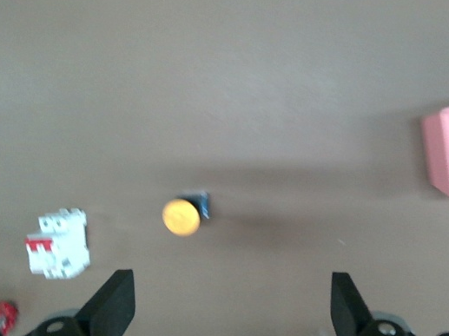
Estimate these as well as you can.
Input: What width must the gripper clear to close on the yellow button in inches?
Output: 1.8
